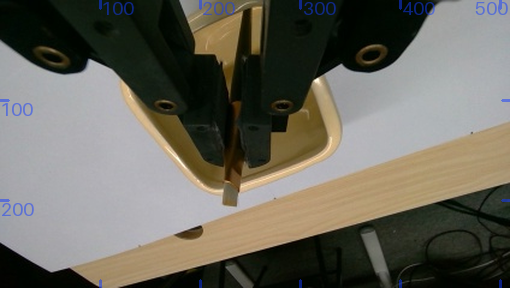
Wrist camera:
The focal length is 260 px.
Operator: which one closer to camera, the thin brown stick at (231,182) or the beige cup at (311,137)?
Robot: the thin brown stick
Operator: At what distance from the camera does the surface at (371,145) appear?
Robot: 249 mm
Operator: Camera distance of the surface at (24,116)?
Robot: 255 mm
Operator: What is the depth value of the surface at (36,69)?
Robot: 227 mm
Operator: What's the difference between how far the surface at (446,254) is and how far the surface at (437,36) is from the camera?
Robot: 1102 mm
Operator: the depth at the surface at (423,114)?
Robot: 228 mm
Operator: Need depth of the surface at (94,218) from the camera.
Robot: 329 mm
